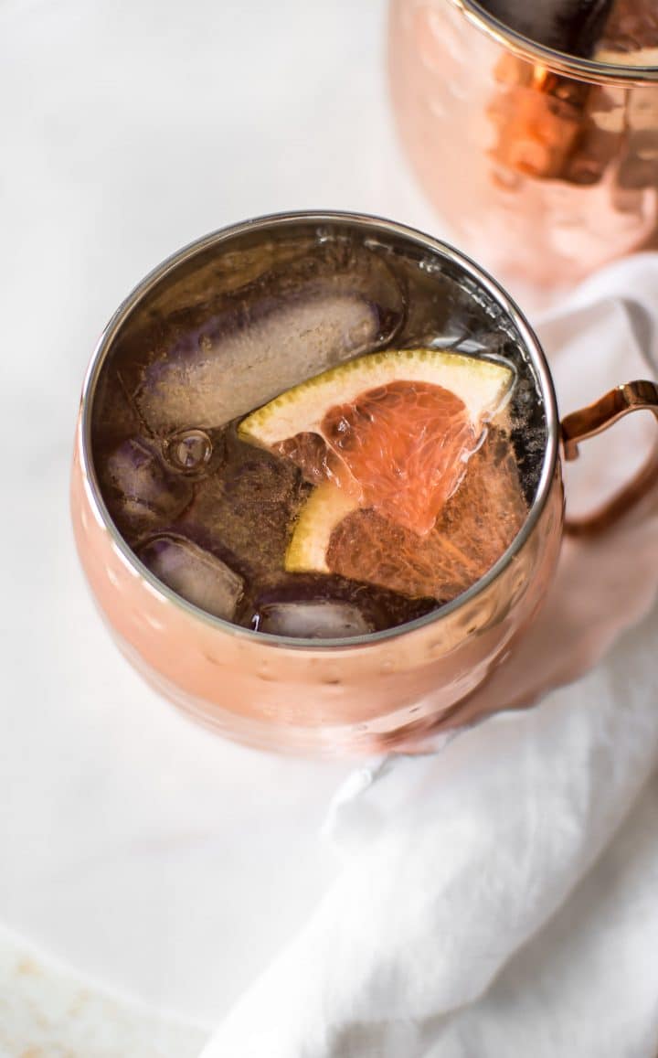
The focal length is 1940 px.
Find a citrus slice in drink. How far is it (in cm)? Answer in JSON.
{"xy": [388, 429], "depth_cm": 34.4}
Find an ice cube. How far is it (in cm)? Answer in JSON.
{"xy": [270, 342], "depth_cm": 35.6}
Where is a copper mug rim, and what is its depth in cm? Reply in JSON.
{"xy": [324, 219], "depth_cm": 35.9}
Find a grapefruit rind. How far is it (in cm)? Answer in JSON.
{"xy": [371, 376], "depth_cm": 34.6}
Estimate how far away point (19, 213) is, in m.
0.427
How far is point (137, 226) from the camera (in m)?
0.427
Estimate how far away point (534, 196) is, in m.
0.394
